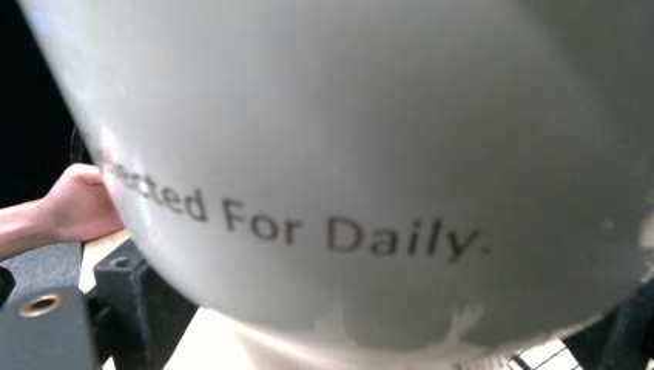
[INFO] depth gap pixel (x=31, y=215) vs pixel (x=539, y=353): 8 cm
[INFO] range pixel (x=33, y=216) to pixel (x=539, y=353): 49 cm
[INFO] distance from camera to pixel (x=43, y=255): 124 cm
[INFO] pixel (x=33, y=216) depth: 35 cm
